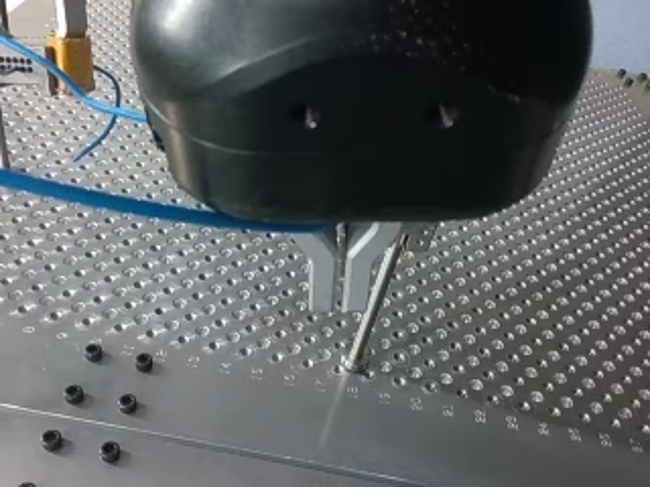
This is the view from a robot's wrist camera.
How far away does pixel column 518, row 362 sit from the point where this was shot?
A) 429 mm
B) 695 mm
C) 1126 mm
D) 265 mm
A
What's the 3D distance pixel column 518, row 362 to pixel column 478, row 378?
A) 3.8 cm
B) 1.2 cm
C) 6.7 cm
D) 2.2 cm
A
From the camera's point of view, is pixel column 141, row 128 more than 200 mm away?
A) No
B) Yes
B
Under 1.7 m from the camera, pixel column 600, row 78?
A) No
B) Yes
B
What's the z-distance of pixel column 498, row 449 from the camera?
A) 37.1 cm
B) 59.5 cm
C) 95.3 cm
A
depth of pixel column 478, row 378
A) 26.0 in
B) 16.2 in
B
